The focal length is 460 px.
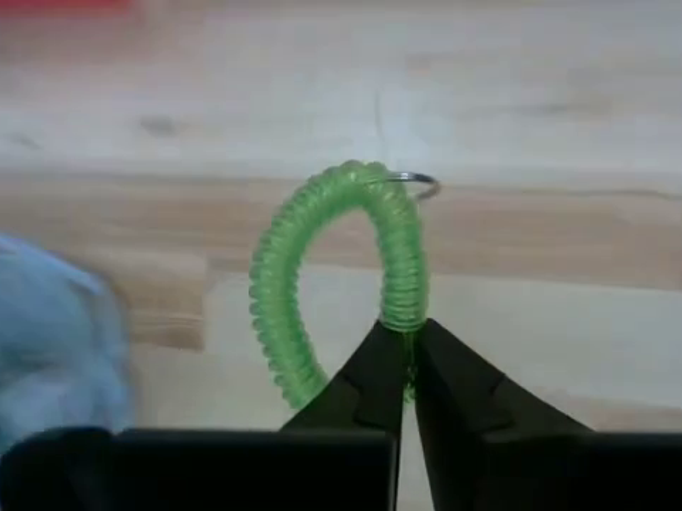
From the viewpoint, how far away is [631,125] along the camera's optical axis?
0.17 meters

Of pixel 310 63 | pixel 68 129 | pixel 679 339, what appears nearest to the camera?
pixel 679 339

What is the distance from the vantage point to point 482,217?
0.589 feet

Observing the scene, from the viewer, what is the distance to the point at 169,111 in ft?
0.70

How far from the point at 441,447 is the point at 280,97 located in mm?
165

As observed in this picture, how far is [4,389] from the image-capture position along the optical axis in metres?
0.19

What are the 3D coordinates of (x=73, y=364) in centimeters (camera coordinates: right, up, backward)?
(-11.6, -4.7, -20.5)

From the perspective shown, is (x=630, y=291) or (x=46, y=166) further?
(x=46, y=166)

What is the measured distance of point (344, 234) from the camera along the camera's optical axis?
7.63 inches

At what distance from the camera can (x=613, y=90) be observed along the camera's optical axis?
6.57 inches

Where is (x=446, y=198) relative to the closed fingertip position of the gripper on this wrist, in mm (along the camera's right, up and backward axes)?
(27, 42, -74)

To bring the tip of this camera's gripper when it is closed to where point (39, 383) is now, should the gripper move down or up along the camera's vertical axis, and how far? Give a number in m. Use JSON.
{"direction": "down", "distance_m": 0.033}

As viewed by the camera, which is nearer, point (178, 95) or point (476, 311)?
point (476, 311)

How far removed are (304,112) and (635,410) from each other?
176 millimetres

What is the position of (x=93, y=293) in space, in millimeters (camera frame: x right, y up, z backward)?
(-116, -18, -221)

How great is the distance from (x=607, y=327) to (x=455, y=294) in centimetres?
5.8

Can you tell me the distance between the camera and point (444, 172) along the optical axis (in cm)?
18.3

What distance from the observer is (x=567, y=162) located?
0.562ft

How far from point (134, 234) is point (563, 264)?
187 millimetres

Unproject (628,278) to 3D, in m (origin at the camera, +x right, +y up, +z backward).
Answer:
(0.108, -0.009, -0.167)

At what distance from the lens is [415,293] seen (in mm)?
102

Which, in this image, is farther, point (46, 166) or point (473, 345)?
point (46, 166)

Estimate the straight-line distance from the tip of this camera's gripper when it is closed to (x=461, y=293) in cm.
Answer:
8.1

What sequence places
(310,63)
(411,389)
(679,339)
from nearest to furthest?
(411,389) < (679,339) < (310,63)

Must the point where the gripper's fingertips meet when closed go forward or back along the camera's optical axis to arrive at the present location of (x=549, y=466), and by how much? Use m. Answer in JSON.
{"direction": "back", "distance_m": 0.069}

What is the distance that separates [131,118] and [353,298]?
5.23 inches

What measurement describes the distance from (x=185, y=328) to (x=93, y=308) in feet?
0.15
